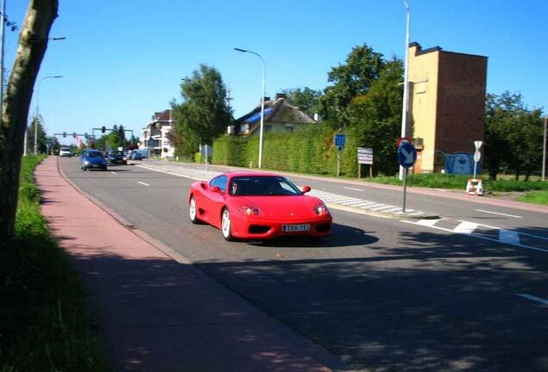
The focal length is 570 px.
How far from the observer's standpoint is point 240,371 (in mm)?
4305

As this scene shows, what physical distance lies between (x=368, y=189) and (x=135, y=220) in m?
16.8

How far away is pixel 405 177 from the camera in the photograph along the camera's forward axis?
15.7 metres

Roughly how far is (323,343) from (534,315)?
247 cm

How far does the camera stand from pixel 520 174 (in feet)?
157

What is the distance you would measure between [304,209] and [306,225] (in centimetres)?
37

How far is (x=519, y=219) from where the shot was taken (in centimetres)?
1638

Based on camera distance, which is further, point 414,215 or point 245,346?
point 414,215

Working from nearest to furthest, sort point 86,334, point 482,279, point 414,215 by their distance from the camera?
1. point 86,334
2. point 482,279
3. point 414,215

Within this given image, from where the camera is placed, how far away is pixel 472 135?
134 feet

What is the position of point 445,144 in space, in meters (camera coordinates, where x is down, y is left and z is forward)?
(-2.87, -11.73, 39.41)

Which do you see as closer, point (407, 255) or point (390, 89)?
point (407, 255)

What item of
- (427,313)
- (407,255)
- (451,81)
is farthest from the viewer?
(451,81)

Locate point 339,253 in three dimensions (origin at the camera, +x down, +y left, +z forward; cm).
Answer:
(111, -107, 944)

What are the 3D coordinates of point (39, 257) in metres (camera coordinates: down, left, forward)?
(0.79, 2.57, 6.28)

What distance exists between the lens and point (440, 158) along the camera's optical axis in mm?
39250

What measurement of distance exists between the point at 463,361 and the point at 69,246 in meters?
6.63

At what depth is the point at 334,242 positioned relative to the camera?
1057 cm

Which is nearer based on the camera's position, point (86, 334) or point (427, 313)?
point (86, 334)

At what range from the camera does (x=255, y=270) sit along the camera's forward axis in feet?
26.3

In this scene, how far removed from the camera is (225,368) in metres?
4.35

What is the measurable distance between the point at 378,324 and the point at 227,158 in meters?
59.1

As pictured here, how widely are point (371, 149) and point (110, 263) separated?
31544mm
